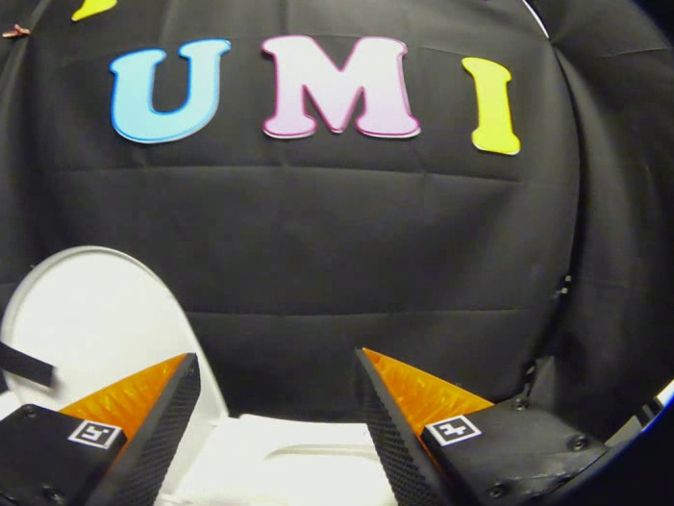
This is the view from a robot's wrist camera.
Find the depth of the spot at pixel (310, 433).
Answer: From where the picture was taken, the spot at pixel (310, 433) is about 0.496 m away.
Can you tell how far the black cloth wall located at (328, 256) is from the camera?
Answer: The black cloth wall located at (328, 256) lies at roughly 0.718 m from the camera.
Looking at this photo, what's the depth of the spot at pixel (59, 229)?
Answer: The estimated depth of the spot at pixel (59, 229) from the camera is 0.607 m.
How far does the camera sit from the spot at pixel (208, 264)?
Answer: The distance from the camera to the spot at pixel (208, 264) is 0.685 m.
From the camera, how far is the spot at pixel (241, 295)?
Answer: From where the picture was taken, the spot at pixel (241, 295) is about 0.709 m away.
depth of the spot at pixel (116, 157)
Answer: The camera is separated from the spot at pixel (116, 157) by 0.596 m.
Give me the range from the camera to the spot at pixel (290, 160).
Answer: In camera coordinates, the spot at pixel (290, 160) has a depth of 0.667 m.
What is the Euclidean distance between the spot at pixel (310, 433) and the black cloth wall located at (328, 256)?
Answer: A straight line from the spot at pixel (310, 433) to the black cloth wall located at (328, 256) would be 0.437 m long.
